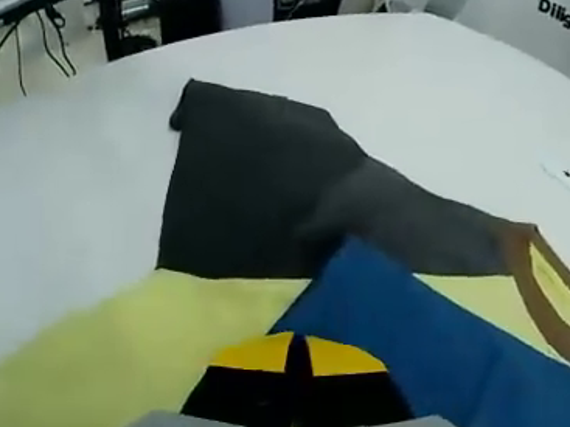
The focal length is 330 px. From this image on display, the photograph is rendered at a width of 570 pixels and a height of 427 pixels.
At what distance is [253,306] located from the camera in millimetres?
141

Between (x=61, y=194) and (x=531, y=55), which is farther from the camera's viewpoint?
(x=531, y=55)

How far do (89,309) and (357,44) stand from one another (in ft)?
1.501

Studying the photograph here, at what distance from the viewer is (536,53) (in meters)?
1.574

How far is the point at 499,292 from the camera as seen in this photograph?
14.5cm

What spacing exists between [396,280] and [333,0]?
2253 millimetres

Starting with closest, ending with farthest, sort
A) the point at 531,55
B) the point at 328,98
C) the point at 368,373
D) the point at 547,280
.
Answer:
the point at 368,373 < the point at 547,280 < the point at 328,98 < the point at 531,55

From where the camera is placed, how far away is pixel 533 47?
5.149 ft

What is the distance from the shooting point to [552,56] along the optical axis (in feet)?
4.896

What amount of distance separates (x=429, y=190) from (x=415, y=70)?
9.46 inches

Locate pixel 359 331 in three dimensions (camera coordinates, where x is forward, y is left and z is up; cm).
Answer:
(13.2, -3.2, -5.1)

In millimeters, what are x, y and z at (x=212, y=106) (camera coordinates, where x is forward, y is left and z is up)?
(238, 56, 82)

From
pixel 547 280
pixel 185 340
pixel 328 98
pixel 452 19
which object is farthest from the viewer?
pixel 452 19

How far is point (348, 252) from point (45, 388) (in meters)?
0.160

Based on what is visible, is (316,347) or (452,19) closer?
(316,347)

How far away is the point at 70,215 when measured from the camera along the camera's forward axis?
0.567ft

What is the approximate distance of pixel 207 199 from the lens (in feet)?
0.609

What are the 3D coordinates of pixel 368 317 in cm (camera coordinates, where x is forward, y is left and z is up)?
(13.7, -3.7, -4.6)

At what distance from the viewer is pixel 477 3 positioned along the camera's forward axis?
1708 millimetres

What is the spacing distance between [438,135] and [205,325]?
0.236 m

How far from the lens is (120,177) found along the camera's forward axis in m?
0.199

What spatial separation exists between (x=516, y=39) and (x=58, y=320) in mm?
2627

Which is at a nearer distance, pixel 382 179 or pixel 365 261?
pixel 365 261
